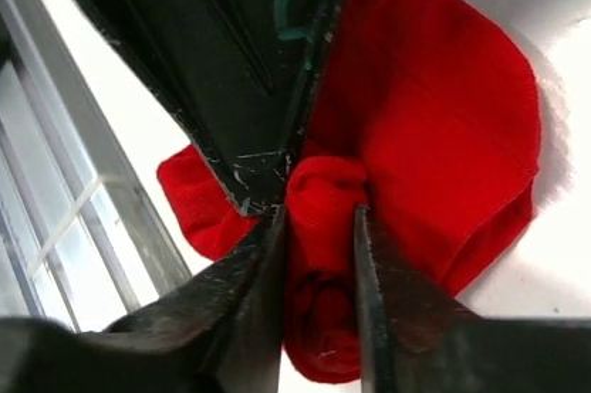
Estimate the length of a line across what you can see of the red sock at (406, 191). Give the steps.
True size ≈ 5.8 cm
Opposite edges: (303, 159), (523, 227)
Size in pixels = √((523 − 303)² + (227 − 159)²) = 230 px
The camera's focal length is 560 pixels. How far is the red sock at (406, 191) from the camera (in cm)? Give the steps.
Depth = focal length × true size ÷ size in pixels = 560 × 5.8 ÷ 230 = 14.1 cm
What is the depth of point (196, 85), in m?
0.134
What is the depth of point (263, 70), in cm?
13.2
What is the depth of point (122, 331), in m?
0.074
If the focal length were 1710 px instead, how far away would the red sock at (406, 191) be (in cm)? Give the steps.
Depth = focal length × true size ÷ size in pixels = 1710 × 5.8 ÷ 230 = 43.1 cm
